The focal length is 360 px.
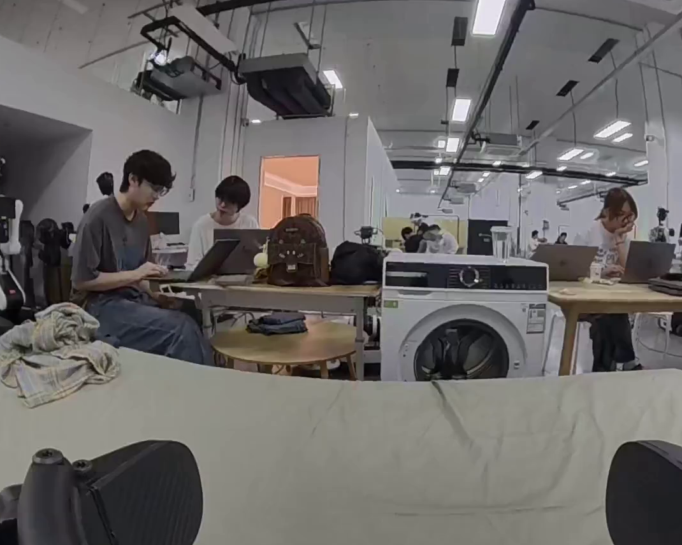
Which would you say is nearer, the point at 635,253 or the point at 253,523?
the point at 253,523

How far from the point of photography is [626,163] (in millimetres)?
6219

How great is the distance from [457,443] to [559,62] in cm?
795.2

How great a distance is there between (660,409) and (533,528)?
1.516 feet

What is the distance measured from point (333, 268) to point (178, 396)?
0.778 m

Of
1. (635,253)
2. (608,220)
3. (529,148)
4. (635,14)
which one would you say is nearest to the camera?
(635,253)

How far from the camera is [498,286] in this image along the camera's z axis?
109.7 cm

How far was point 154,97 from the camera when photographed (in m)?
5.363

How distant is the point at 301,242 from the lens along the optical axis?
1.284 m

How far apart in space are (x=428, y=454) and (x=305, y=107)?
608.5 cm

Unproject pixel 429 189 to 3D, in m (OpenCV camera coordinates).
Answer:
(1.910, -1.826, 7.601)

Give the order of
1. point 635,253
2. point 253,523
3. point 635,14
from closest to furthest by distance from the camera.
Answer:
point 253,523 < point 635,253 < point 635,14

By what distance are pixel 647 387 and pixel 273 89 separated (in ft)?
18.538

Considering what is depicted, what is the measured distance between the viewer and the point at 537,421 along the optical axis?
558 millimetres

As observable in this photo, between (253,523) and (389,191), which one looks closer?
(253,523)

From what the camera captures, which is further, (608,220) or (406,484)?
(608,220)

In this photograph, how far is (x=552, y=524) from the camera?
0.307 m

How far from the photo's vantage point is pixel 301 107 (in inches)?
223.12

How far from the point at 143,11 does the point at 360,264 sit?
5395mm

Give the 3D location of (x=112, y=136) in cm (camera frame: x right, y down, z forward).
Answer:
(-330.3, -185.8, 431.8)

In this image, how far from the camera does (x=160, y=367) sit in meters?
0.851

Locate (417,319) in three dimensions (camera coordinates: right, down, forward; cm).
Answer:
(24.5, 15.3, 115.1)

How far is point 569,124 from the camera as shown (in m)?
6.632
